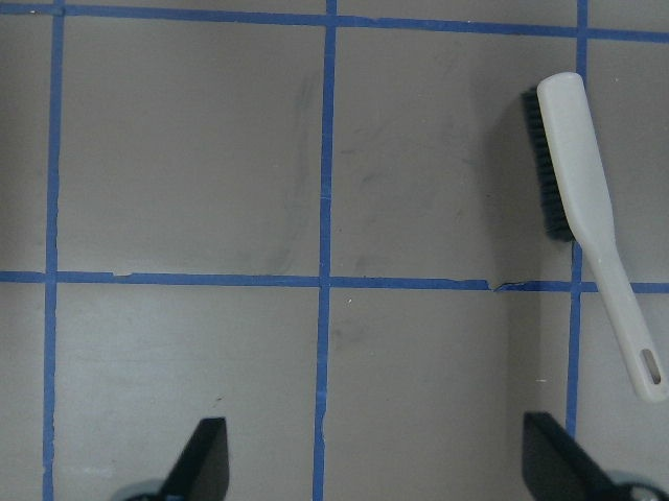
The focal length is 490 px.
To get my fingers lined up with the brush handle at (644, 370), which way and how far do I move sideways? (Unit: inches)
Right 8.7 in
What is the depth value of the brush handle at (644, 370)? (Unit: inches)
14.5 in
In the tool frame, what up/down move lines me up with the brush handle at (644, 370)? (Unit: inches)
Down 2.1 in
